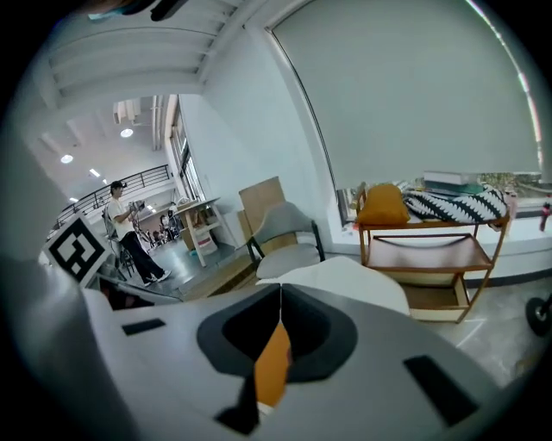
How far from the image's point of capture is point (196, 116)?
1.611 meters

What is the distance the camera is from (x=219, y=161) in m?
1.607

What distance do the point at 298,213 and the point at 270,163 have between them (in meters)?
0.496

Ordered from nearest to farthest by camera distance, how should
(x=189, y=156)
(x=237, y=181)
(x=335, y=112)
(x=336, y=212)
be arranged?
(x=335, y=112) < (x=336, y=212) < (x=237, y=181) < (x=189, y=156)

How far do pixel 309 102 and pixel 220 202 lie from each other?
189.0 cm

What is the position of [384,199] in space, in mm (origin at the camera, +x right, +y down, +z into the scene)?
(415, -86, 434)

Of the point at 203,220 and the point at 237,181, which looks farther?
the point at 203,220

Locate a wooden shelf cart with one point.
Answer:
(431, 245)

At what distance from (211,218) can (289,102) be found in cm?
211.4

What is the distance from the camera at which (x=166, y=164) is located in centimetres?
522.7

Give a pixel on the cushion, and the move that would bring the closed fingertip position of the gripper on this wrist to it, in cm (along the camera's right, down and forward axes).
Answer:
[383, 206], offset (38.7, -10.7, 29.7)

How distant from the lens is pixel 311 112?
0.829 m

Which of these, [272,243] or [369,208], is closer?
[369,208]

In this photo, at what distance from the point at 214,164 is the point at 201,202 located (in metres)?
0.717

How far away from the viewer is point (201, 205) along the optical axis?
58.01 inches

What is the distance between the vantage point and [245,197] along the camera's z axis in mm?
1433

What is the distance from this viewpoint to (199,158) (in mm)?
2047

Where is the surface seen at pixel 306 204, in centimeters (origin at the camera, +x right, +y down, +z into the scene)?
(21.0, -12.8, 99.7)

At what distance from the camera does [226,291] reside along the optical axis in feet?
3.916
